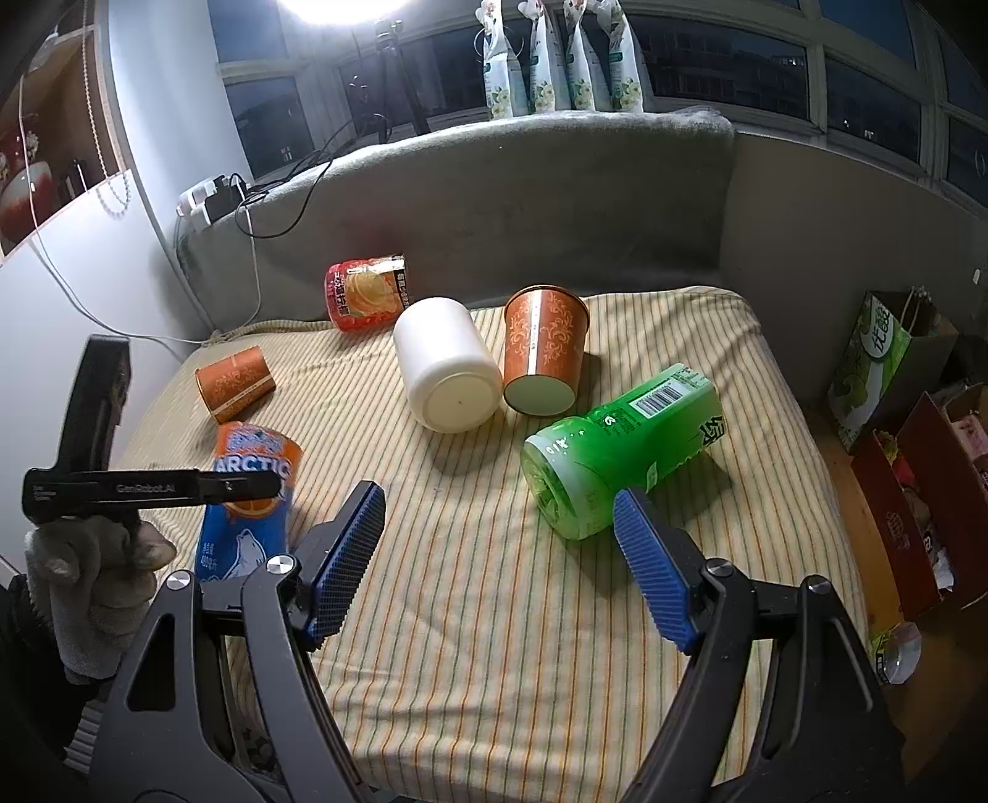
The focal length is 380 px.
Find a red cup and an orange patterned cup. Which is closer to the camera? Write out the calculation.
Red cup: pixel (368, 291), depth ≈ 39.7 cm
Orange patterned cup: pixel (544, 359), depth ≈ 25.8 cm
Depths: 25.8 < 39.7
Closer to the camera: orange patterned cup
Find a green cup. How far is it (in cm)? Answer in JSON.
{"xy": [618, 445], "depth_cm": 18.7}
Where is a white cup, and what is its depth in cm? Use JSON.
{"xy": [448, 371], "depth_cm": 25.3}
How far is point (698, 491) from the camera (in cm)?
21.4
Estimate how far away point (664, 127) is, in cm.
29.9
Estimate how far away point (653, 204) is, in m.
0.364
